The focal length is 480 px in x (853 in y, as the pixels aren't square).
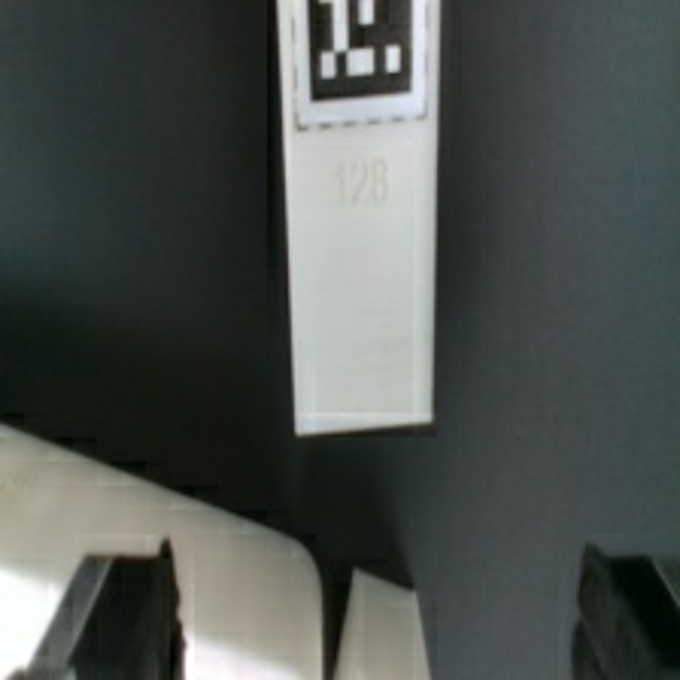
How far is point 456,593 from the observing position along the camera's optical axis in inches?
6.02

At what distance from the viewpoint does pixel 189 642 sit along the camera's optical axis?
4.53 inches

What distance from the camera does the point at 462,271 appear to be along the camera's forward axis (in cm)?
13.3

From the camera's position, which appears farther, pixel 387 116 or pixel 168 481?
pixel 168 481

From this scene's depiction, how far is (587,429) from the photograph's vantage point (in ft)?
0.475

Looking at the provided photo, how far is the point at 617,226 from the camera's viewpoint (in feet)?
0.438

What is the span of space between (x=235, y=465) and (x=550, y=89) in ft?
0.343

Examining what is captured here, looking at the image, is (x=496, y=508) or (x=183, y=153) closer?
(x=183, y=153)

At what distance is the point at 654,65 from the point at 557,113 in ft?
0.086

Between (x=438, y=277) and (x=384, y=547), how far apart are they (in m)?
0.051

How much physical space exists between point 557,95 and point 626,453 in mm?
67

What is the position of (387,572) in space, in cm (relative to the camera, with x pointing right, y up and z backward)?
(1.3, -4.2, -15.0)

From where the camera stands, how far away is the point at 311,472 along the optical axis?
142 mm

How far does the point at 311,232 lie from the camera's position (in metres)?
0.098

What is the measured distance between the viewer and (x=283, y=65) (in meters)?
0.092

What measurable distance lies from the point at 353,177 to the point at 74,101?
7.4 centimetres

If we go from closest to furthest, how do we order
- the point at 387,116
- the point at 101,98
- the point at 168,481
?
the point at 387,116
the point at 101,98
the point at 168,481

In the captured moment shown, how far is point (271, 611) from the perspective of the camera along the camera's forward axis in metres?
0.128

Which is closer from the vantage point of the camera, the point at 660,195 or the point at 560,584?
the point at 660,195

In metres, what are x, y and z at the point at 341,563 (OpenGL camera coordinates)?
(-0.001, -0.040, -0.149)

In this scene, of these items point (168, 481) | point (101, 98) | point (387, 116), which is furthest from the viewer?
point (168, 481)

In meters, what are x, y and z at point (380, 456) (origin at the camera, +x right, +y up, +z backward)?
(0.011, -0.021, -0.143)
